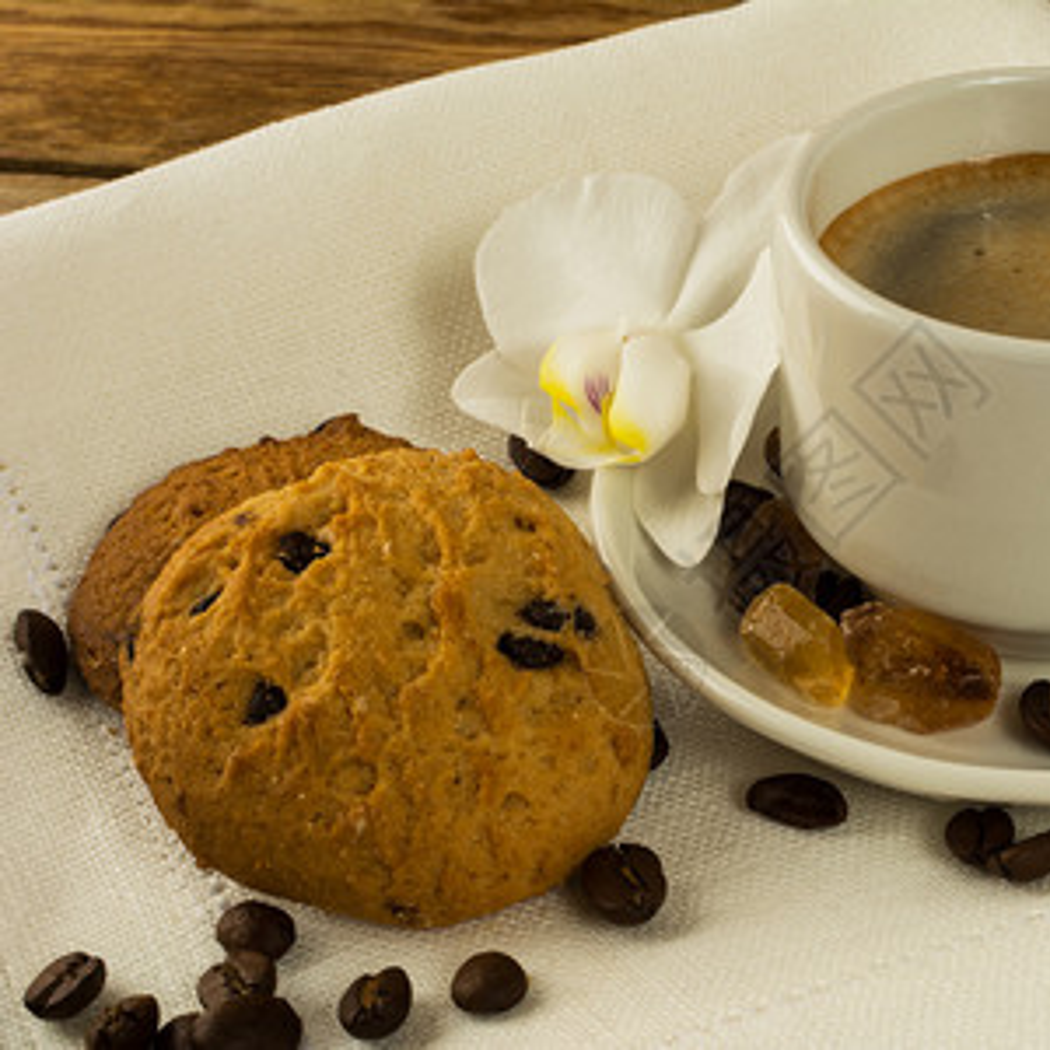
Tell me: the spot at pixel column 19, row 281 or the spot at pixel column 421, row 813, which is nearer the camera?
The spot at pixel column 421, row 813 is closest.
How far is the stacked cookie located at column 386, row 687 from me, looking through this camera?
Roughly 36.0 centimeters.
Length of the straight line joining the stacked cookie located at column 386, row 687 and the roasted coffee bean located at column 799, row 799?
It's about 5.3 centimeters.
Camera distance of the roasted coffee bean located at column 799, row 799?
About 37.7 centimeters.
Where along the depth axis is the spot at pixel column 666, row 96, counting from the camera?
48.9 centimeters or so.
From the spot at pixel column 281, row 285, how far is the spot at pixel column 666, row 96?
Close to 7.4 centimeters.
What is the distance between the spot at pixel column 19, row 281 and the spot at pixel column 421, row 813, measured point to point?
12.1 centimeters or so.
